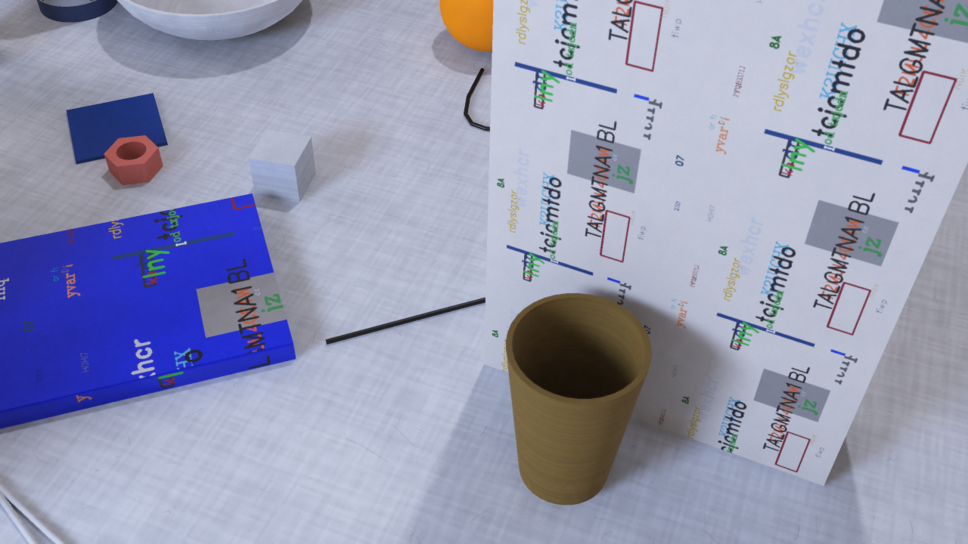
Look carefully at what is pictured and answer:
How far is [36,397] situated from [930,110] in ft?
1.565

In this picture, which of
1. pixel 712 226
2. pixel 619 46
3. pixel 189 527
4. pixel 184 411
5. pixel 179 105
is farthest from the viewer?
pixel 179 105

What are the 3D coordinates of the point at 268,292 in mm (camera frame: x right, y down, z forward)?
(-132, 12, 643)

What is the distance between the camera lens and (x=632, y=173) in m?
0.479

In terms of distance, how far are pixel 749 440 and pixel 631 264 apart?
0.128m

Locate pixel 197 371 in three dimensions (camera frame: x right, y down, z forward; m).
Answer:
(-0.165, 0.057, 0.604)

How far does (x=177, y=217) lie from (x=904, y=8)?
0.476 metres

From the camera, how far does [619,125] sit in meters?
0.464

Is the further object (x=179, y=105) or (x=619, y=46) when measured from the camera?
(x=179, y=105)

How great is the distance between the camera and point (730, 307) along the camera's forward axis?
0.508 meters

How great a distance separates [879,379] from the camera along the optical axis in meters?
0.620

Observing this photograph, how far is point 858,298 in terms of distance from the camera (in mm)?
472

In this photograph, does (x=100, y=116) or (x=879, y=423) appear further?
(x=100, y=116)

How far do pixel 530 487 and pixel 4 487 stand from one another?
279 mm

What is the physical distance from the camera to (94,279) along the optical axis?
64.8 centimetres

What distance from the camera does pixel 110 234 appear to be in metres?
0.676

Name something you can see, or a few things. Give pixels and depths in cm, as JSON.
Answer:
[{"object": "tile", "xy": [113, 125], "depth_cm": 77.4}, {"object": "cup", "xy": [576, 366], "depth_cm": 55.3}]

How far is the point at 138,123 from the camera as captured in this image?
77.7cm
